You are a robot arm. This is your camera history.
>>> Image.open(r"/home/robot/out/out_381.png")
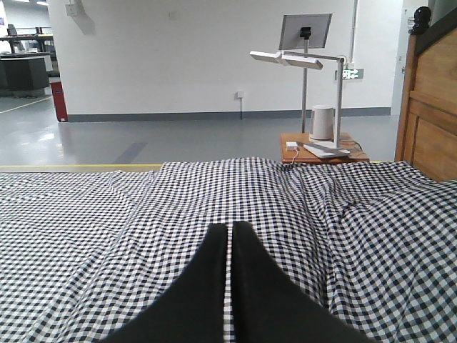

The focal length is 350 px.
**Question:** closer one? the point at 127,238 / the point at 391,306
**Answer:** the point at 391,306

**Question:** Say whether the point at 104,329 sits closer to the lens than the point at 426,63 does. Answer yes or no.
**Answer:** yes

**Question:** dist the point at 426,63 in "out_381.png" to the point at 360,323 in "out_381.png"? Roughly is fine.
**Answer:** approx. 1.00 m

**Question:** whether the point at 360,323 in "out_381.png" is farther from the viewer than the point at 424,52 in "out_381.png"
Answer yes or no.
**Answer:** no

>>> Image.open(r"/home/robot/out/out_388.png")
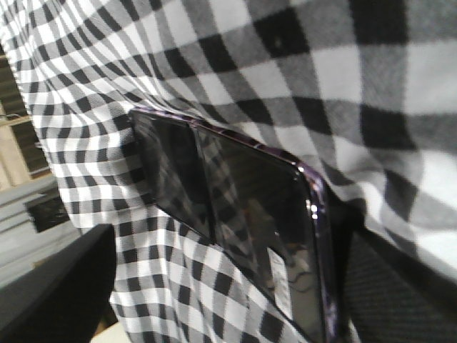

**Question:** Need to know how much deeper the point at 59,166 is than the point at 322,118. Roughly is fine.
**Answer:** approx. 0.20 m

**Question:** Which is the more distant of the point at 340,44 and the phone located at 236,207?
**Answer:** the phone located at 236,207

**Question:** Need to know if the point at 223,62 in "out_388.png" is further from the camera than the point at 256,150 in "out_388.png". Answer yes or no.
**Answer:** no

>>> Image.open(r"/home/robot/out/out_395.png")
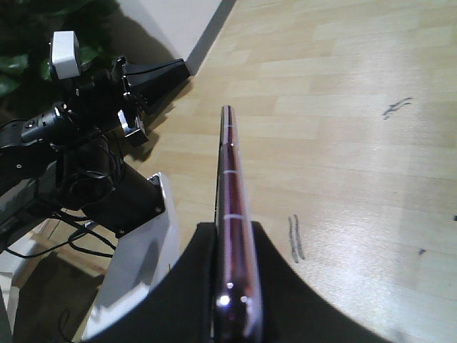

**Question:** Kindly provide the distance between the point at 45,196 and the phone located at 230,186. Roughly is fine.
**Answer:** approx. 0.40 m

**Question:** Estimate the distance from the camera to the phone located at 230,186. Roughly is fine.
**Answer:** approx. 0.11 m

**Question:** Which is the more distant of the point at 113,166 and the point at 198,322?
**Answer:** the point at 113,166

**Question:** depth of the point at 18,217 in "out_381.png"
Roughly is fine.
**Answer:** approx. 1.22 m

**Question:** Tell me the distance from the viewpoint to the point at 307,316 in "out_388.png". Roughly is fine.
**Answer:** approx. 0.14 m

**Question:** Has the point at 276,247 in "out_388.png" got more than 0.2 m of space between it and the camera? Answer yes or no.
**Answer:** no

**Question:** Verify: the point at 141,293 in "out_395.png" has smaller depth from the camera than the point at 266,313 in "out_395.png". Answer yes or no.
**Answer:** no

